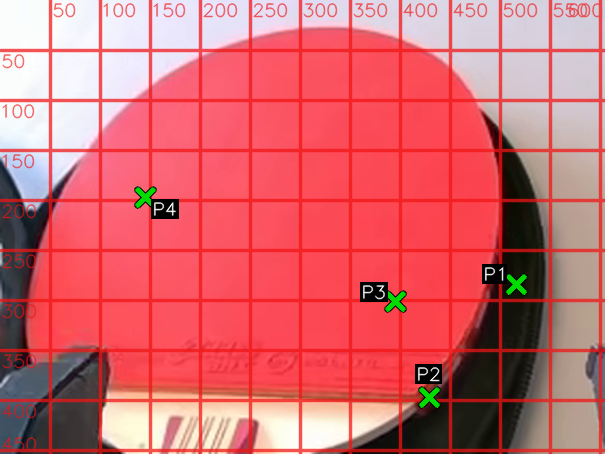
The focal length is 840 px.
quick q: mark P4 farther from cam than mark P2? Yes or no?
yes
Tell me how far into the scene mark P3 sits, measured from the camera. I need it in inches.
9.4
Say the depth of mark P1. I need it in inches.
9.7
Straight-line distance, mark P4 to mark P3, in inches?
3.9
